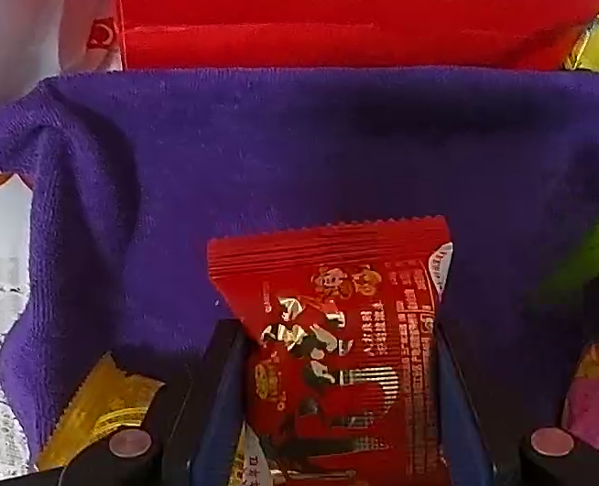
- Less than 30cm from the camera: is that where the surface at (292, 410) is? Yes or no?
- yes
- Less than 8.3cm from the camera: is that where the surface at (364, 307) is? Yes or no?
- no
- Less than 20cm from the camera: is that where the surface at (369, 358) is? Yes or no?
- yes
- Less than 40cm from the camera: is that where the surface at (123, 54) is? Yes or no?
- yes
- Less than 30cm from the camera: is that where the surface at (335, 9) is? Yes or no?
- yes
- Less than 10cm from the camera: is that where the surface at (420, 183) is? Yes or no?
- no
